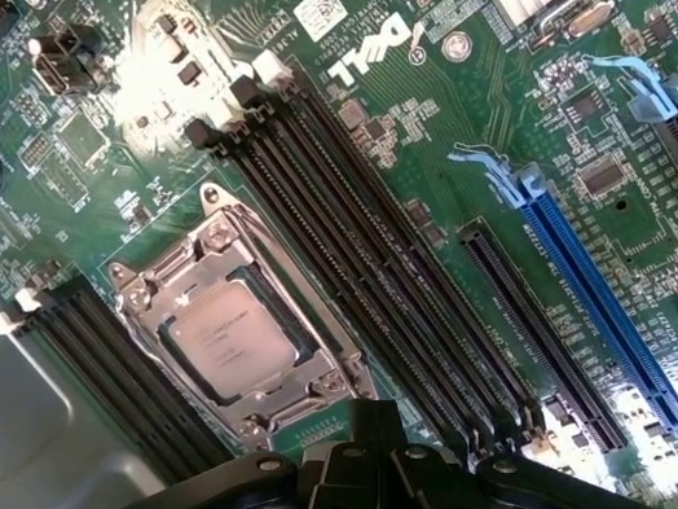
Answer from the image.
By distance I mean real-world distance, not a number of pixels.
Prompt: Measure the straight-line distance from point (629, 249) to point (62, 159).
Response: 19.8 cm

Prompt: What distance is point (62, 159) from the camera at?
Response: That's 19.0 cm.

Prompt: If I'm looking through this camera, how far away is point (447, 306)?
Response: Estimated at 16.9 cm.

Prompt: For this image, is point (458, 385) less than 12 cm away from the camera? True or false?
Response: False

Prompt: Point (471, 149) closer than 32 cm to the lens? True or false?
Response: True

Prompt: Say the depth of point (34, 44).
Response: The depth is 16.4 cm.

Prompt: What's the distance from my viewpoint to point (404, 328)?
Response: Close to 17.4 cm.

